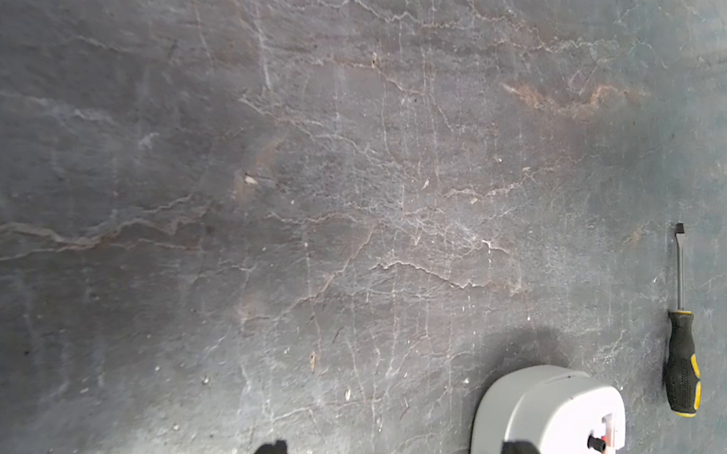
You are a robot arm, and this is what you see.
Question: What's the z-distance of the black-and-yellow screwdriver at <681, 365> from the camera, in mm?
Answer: 334 mm

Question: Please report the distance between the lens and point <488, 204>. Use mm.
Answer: 208 mm

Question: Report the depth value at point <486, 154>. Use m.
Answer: 0.207 m

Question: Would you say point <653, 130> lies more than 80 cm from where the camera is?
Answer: no

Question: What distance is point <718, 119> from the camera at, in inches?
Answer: 16.6 in

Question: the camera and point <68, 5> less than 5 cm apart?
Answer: no

